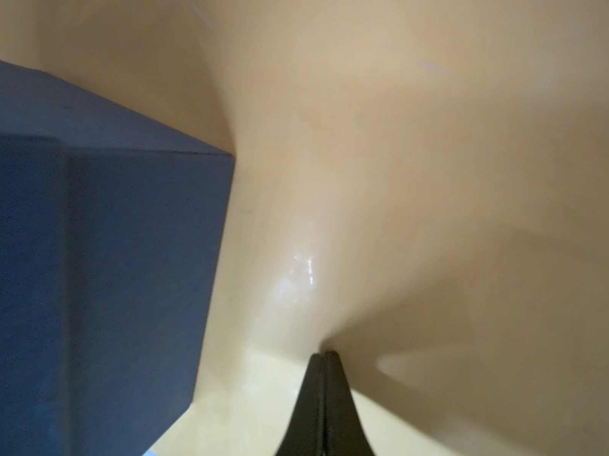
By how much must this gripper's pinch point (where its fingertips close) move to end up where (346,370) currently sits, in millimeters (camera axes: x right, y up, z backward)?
(10, -1, 0)

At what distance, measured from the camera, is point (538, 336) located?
6.7cm

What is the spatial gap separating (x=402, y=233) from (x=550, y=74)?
49 mm

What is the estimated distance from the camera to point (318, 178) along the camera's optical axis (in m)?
0.083

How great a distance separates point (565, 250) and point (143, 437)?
15.5 cm

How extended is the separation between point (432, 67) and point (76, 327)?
10.9 cm

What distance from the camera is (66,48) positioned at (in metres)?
0.122

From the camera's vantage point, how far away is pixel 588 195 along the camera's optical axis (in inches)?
2.20

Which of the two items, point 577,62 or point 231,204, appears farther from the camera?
point 231,204

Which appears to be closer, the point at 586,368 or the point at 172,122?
the point at 586,368

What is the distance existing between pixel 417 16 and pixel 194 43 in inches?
2.94

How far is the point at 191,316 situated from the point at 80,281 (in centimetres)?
4.8

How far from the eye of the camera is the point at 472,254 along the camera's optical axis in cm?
6.9

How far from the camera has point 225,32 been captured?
0.086 metres

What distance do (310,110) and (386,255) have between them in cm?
4.9

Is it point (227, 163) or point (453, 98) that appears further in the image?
point (227, 163)

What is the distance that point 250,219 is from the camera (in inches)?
3.88

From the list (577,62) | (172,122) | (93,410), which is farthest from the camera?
(172,122)

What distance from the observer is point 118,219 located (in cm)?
6.6

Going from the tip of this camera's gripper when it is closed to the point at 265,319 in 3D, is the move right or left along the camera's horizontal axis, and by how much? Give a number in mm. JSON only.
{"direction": "left", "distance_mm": 22}

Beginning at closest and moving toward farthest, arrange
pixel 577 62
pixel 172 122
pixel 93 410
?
pixel 577 62 < pixel 93 410 < pixel 172 122

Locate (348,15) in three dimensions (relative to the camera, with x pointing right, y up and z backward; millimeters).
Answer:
(12, 56, -70)

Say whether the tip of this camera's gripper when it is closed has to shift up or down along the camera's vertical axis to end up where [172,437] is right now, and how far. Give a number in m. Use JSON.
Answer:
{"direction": "down", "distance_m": 0.062}

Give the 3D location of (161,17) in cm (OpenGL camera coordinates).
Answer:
(-5.2, 7.3, -9.7)

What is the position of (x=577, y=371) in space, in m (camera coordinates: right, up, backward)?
(0.074, -0.037, -0.064)

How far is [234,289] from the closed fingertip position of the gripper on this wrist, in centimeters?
4.5

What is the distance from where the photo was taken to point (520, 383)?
0.071 metres
